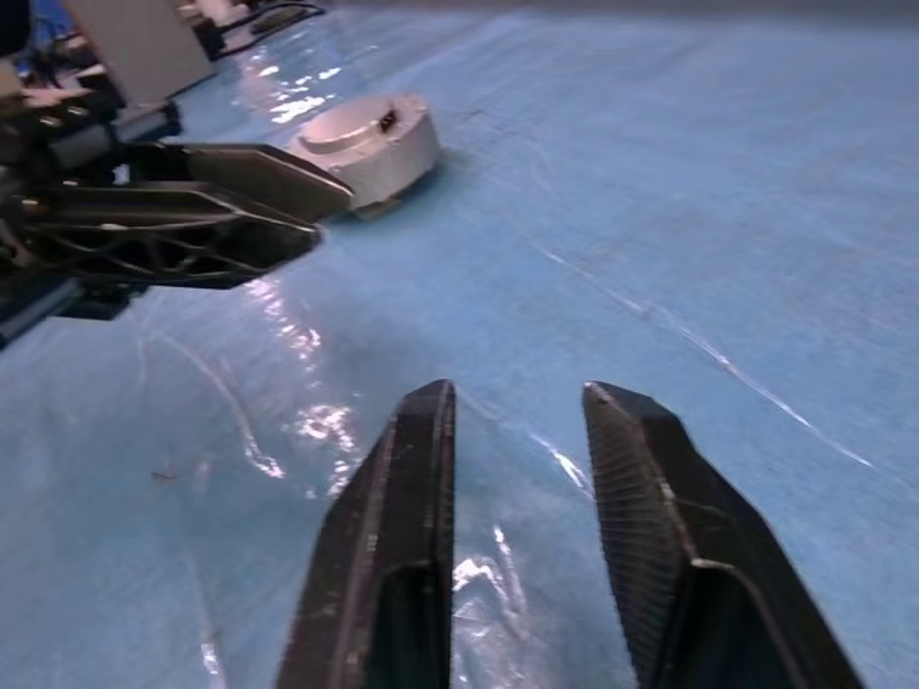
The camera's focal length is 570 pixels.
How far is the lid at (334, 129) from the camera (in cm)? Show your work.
True span ≈ 5.5 cm
Edge pixels: (302, 143), (393, 105)
Span in the image = sqrt((393 - 302)^2 + (143 - 105)^2) = 99 px
Distance = focal length * true span / span in the image = 570 * 5.5 / 99 = 31.7 cm
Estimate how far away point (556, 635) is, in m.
0.134
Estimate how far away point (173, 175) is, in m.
0.176
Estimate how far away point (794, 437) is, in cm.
15.2
